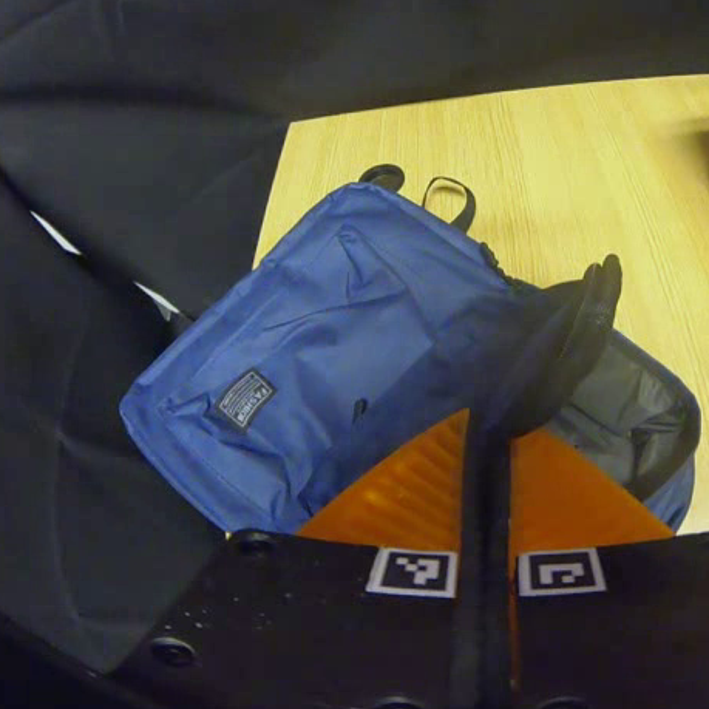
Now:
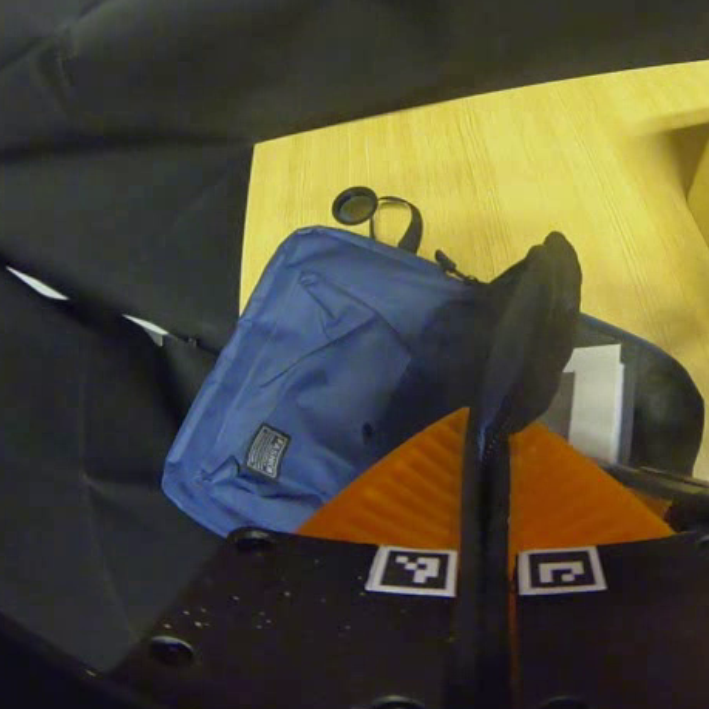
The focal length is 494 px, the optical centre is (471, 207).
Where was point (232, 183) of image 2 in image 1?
[263, 159]
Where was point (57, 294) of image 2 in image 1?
[73, 248]
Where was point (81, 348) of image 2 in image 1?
[85, 304]
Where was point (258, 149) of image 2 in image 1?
[293, 127]
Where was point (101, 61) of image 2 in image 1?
[156, 11]
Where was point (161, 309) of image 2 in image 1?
[171, 281]
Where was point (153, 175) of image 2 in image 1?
[187, 139]
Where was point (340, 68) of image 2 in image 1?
[382, 47]
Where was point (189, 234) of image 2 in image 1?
[213, 206]
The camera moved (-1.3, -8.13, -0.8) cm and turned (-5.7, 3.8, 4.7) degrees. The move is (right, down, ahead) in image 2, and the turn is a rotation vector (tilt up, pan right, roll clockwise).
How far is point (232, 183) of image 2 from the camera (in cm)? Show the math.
In image 1: (263, 159)
Lens distortion: too large to triangulate
Depth by eye ≈ 67.3 cm
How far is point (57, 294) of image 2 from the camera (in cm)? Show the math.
In image 1: (73, 248)
Lens distortion: too large to triangulate
Depth by eye ≈ 52.6 cm
